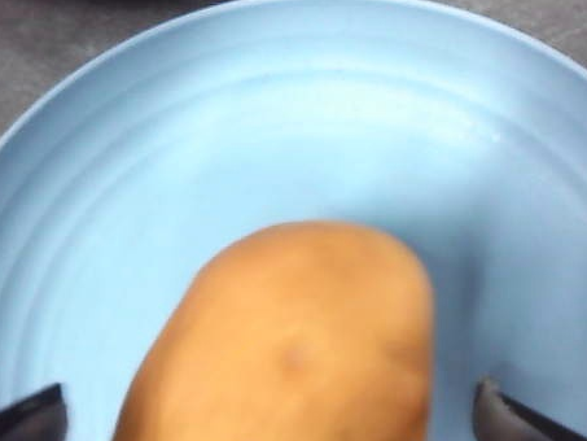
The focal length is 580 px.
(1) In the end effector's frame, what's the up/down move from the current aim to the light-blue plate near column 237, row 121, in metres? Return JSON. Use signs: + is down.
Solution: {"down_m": -0.056}
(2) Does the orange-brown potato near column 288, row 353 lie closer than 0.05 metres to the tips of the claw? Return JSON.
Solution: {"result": true}
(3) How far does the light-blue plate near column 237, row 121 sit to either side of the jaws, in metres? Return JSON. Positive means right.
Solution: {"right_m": -0.009}
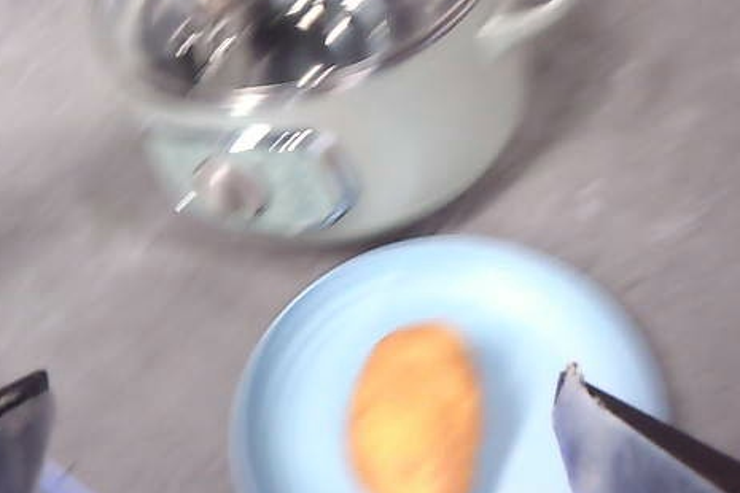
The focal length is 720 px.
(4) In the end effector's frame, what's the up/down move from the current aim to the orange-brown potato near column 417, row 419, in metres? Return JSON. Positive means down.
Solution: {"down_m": 0.106}
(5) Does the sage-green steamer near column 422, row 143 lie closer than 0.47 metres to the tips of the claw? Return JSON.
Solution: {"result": true}
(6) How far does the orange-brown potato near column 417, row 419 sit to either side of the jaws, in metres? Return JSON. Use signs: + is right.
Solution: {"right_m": 0.048}
